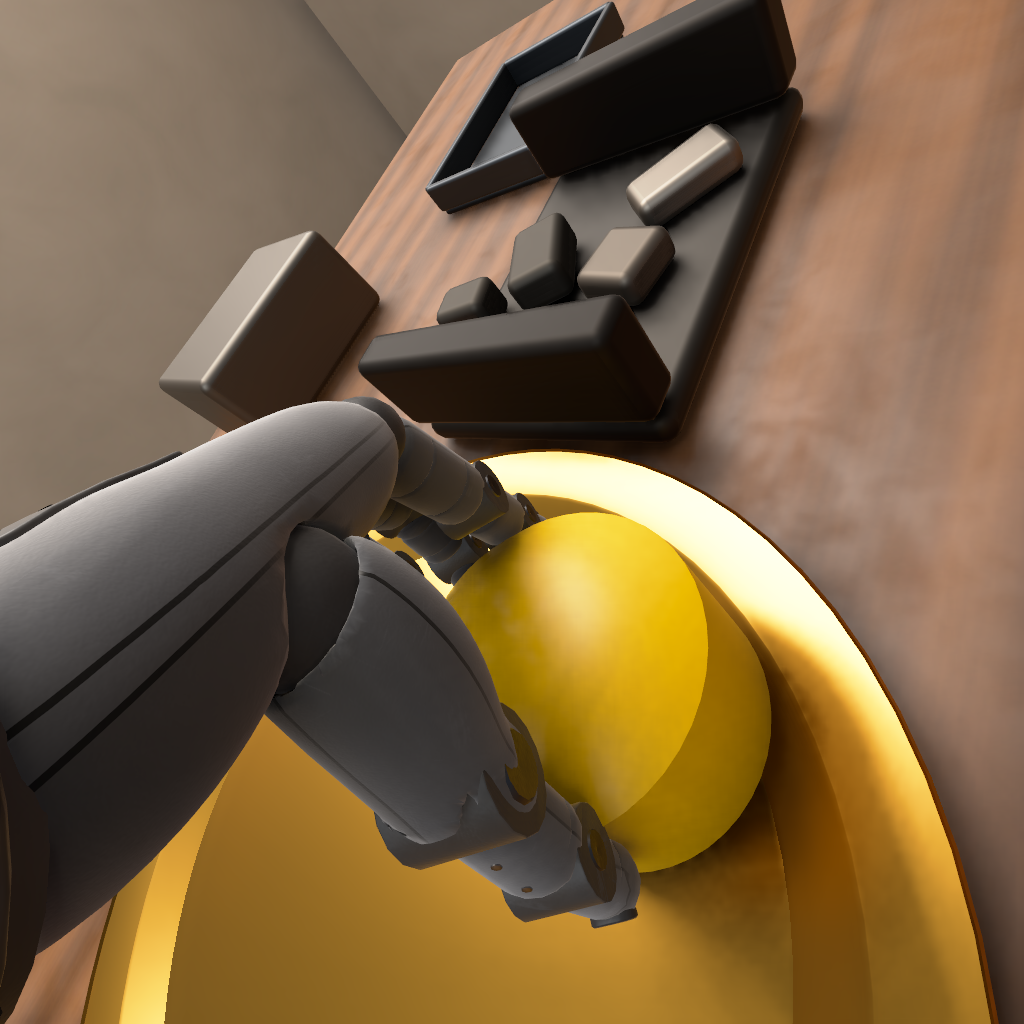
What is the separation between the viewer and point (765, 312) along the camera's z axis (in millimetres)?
273

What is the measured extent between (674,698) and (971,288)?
0.657 feet

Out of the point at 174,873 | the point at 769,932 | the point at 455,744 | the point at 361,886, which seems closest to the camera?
the point at 455,744

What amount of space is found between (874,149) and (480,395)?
0.711ft

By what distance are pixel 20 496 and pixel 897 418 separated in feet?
7.433

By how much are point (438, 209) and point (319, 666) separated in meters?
0.574

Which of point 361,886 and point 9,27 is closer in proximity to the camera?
point 361,886

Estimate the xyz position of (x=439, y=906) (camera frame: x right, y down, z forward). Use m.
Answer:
(-0.026, 0.139, 0.216)

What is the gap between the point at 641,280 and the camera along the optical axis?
0.288 m

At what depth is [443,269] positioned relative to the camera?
19.49 inches

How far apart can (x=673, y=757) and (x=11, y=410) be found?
226.0 centimetres

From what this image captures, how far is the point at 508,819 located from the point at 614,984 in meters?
0.118

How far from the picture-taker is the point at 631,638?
138 millimetres

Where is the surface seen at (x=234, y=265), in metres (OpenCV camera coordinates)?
(-1.002, -0.890, 2.204)

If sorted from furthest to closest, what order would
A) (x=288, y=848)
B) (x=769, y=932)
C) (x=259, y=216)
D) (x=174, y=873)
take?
1. (x=259, y=216)
2. (x=174, y=873)
3. (x=288, y=848)
4. (x=769, y=932)

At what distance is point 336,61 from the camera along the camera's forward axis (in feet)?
7.928

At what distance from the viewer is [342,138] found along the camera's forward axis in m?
2.464

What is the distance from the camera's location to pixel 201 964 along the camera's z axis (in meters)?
0.266

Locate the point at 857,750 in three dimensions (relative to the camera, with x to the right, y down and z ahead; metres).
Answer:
(0.090, 0.062, 0.158)

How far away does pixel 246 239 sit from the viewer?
2226 mm

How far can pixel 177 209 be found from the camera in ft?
6.741

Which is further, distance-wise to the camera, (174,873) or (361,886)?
(174,873)
